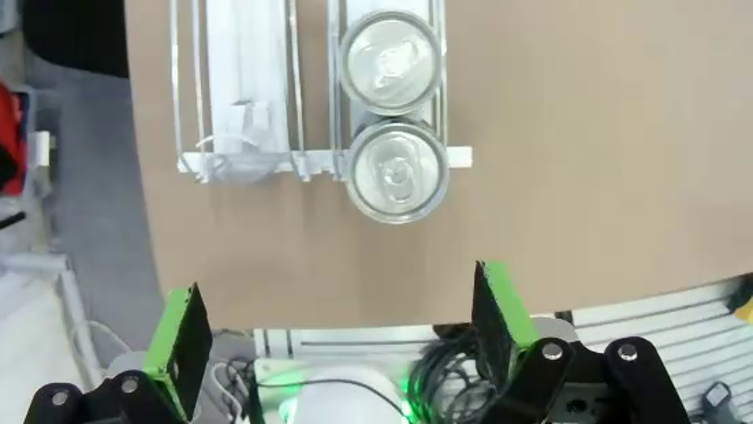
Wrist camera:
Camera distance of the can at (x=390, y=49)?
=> Maybe 24.4 centimeters.
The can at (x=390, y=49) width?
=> 5.1 centimeters, roughly.
